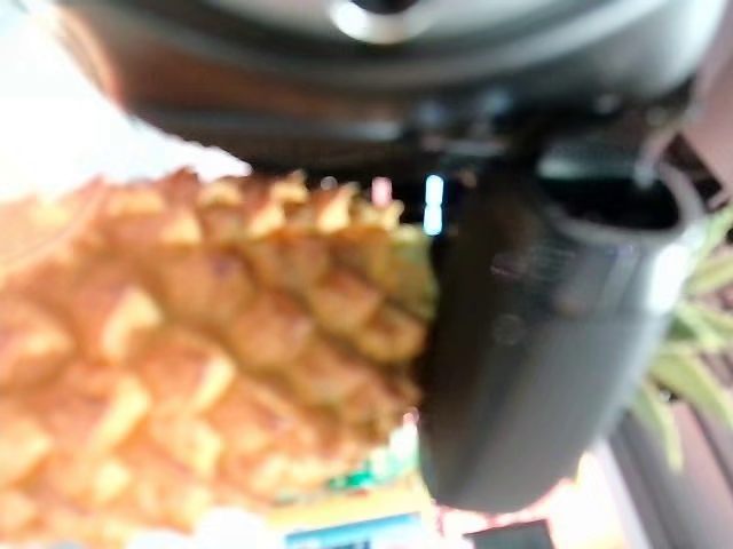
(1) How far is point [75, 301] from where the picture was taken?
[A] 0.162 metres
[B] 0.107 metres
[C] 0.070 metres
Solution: C
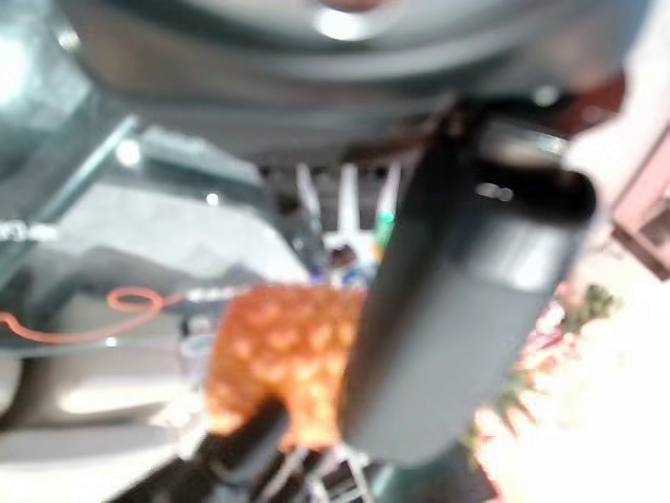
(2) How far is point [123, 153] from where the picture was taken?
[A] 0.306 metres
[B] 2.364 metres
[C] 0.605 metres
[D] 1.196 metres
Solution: A
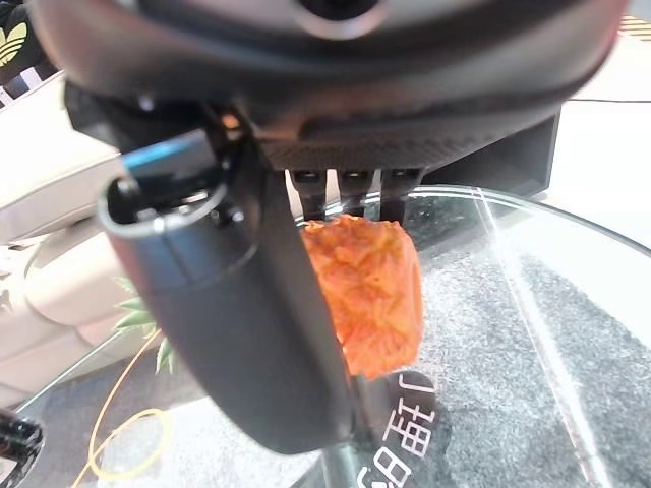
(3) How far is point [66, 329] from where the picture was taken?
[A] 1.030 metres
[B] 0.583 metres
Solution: B
